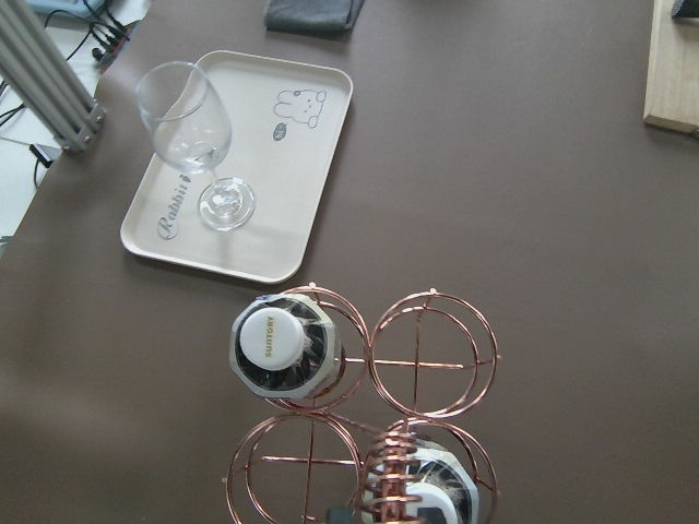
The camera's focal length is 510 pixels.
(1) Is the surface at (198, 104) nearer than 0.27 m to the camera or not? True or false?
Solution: False
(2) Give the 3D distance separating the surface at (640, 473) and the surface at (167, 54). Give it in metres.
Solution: 0.761
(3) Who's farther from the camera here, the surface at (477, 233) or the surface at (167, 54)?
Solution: surface at (167, 54)
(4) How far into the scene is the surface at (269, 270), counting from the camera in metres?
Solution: 0.581
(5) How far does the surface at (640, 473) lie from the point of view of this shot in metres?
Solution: 0.488
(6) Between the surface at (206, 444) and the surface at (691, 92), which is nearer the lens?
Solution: surface at (206, 444)
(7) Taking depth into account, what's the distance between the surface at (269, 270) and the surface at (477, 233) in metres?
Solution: 0.245
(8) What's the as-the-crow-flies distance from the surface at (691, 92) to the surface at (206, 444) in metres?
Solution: 0.713
